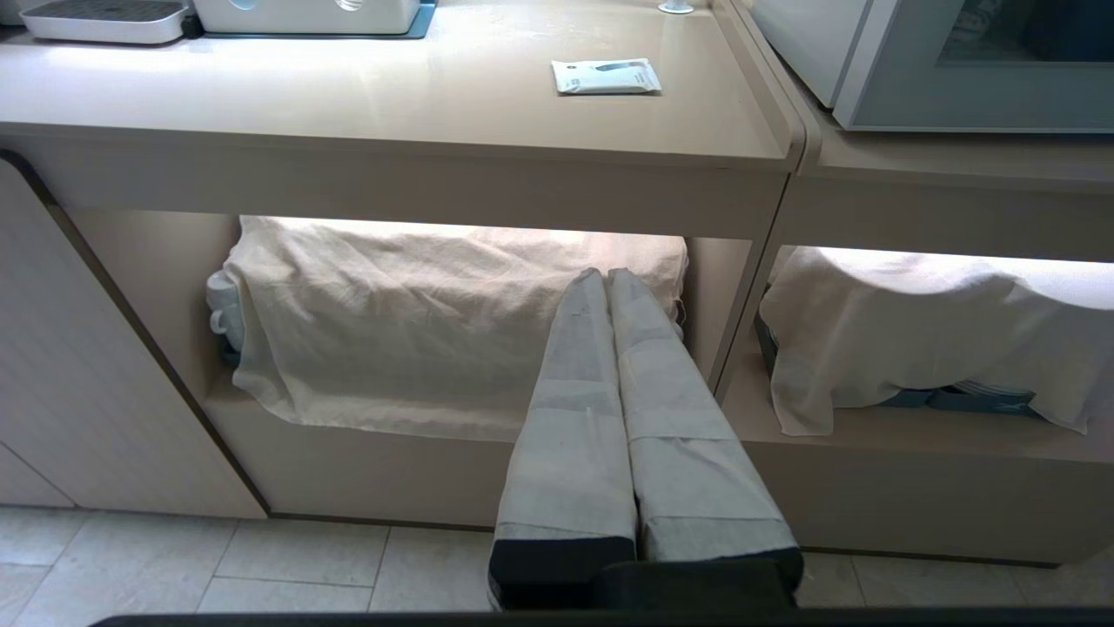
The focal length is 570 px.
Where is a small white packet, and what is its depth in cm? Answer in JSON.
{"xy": [624, 75], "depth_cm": 68.6}
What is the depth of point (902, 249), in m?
0.634
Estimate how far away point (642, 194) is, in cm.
59.6
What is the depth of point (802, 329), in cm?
92.6
